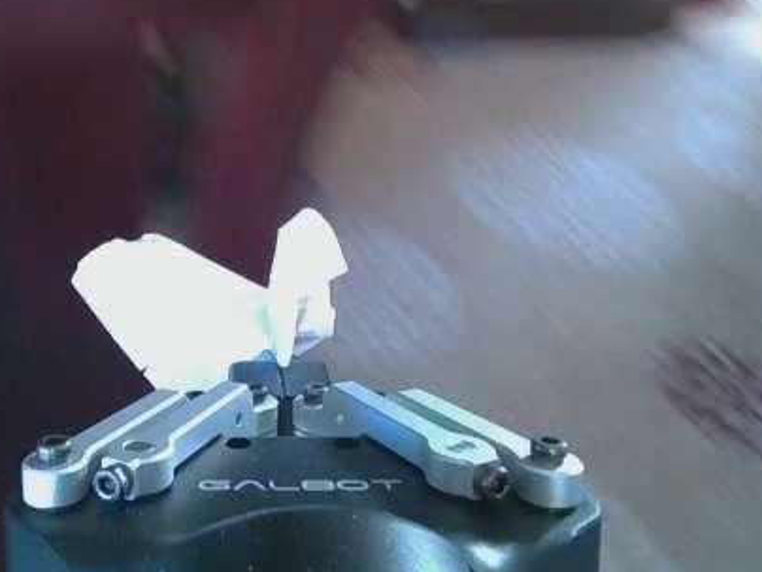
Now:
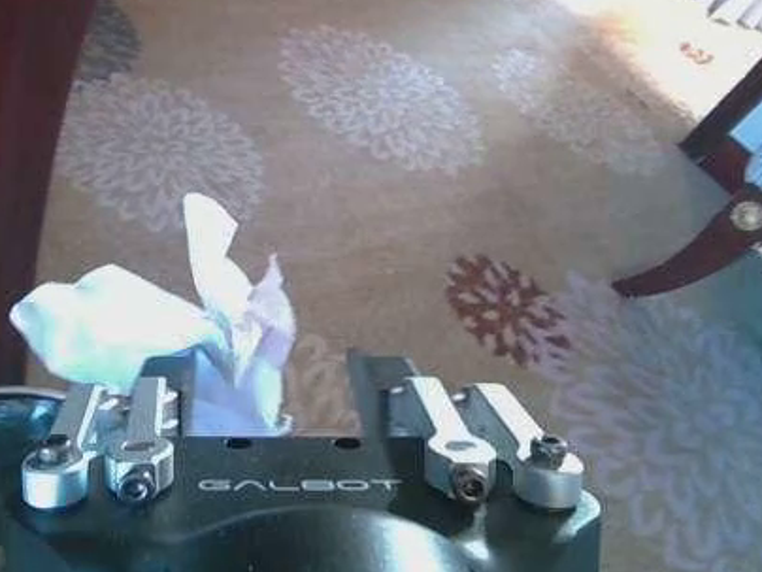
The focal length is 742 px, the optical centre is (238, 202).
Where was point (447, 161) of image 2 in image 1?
[637, 244]
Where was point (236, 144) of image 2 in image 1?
[418, 263]
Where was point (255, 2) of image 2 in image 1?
[419, 125]
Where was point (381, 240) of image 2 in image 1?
[577, 336]
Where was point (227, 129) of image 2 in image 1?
[408, 251]
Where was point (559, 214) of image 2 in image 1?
out of view
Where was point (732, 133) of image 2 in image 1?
out of view
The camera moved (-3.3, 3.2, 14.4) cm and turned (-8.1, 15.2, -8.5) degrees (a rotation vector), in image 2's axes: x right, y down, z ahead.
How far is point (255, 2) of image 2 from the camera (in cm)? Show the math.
Same point in image 1: (419, 125)
Lens distortion: small
With the camera's turn undone = (419, 125) rotated by (8.1, -15.2, 8.5) degrees = (238, 34)
Shift in y = 34 - 2 = 32 px
Pixels from centre = 34 - 202 = -168 px
Depth = (focal length · move down - pixels from centre · move ahead) / shift = (742 · 3.2 - (-168) · 14.4) / 32 = (2374.4 - (-2419.2)) / 32 = 4793.6 / 32 = 149.8 cm
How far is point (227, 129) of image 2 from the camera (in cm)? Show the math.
Same point in image 1: (408, 251)
Lens distortion: small
With the camera's turn undone = (408, 251) rotated by (8.1, -15.2, 8.5) degrees = (207, 155)
Shift in y = 155 - 129 = 26 px
Pixels from centre = 155 - 202 = -47 px
Depth = (focal length · move down - pixels from centre · move ahead) / shift = (742 · 3.2 - (-47) · 14.4) / 26 = (2374.4 - (-676.8)) / 26 = 3051.2 / 26 = 117.4 cm
